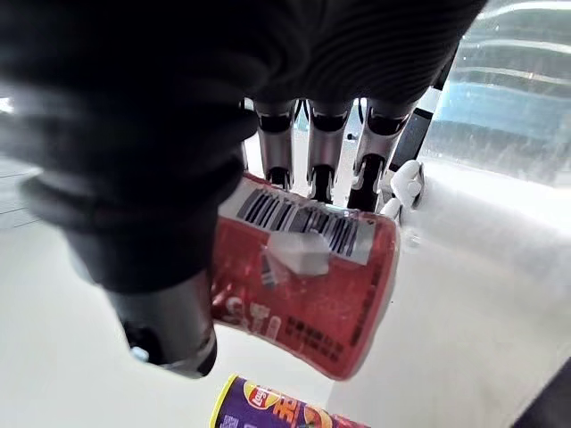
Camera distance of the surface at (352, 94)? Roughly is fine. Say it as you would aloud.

nine centimetres

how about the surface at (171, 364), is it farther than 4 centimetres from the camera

yes

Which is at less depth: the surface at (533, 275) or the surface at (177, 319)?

the surface at (177, 319)

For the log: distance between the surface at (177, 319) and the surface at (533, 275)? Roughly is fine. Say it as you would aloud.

twenty-six centimetres

